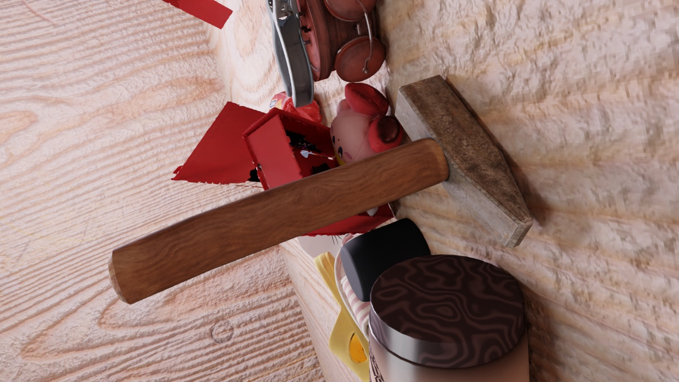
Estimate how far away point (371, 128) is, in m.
0.539
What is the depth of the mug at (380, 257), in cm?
64.2
